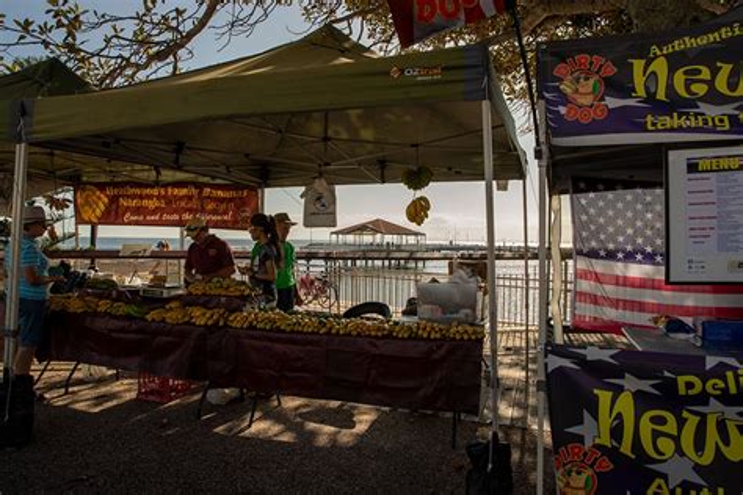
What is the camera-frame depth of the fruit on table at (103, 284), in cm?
570.7
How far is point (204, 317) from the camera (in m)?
4.582
